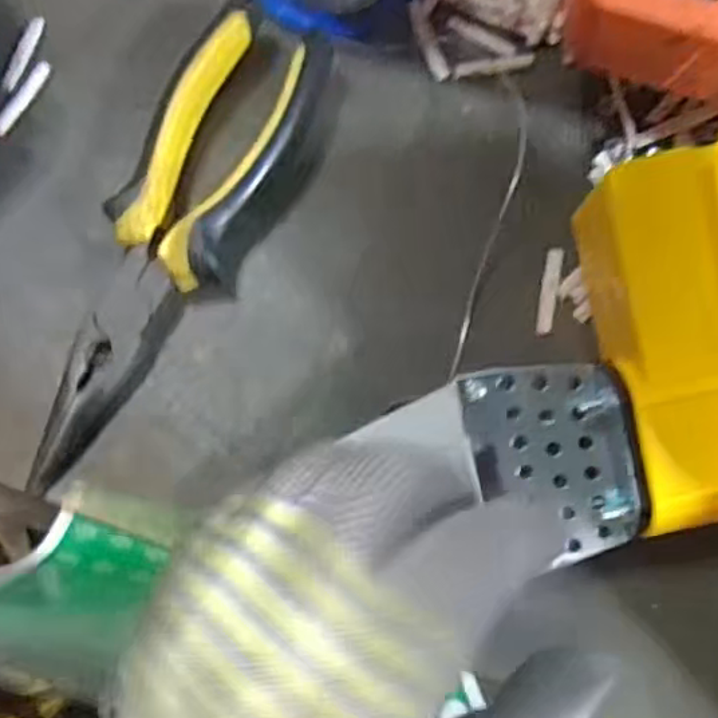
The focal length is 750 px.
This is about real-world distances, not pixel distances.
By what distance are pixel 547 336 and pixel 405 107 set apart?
10.3 centimetres

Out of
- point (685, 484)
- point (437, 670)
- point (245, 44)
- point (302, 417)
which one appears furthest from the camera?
point (245, 44)

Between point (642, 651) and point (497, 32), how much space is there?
23.8 cm

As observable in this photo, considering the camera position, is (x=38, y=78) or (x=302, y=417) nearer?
(x=302, y=417)

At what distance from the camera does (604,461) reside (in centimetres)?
23.8

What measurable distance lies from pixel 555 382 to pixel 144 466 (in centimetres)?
14.5

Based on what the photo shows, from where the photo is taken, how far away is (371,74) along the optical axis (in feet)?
1.01

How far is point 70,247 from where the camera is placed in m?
0.29

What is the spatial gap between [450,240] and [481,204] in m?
0.02

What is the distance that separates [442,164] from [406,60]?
4.4 cm

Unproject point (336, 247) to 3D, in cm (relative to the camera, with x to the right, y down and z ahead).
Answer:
(-0.8, -3.8, 29.0)

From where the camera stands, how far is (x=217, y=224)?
271 millimetres

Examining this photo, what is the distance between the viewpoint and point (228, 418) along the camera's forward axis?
0.27 m

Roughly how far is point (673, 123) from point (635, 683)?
0.682 feet

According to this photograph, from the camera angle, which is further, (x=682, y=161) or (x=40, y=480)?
(x=40, y=480)

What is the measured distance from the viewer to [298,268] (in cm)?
28.7

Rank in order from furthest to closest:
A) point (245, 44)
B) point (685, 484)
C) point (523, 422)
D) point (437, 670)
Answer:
point (245, 44), point (523, 422), point (685, 484), point (437, 670)

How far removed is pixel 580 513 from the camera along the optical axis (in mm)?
237

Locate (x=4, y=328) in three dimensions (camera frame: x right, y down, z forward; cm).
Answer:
(-12.6, -0.8, 27.7)

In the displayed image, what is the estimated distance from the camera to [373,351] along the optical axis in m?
0.28

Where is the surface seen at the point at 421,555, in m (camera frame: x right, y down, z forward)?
(0.012, 0.040, 0.143)

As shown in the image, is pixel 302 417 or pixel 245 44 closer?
pixel 302 417

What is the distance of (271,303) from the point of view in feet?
0.93
